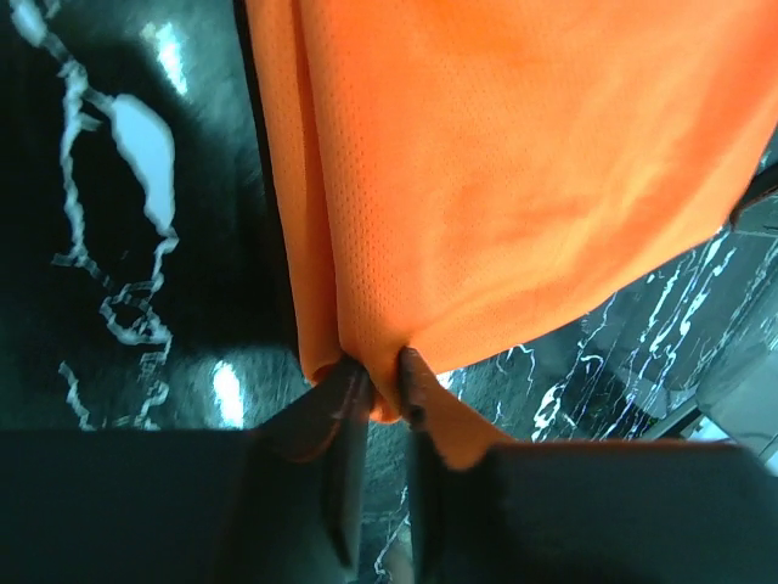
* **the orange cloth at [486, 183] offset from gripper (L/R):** 1.1 in right
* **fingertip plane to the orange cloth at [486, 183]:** 1.2 in
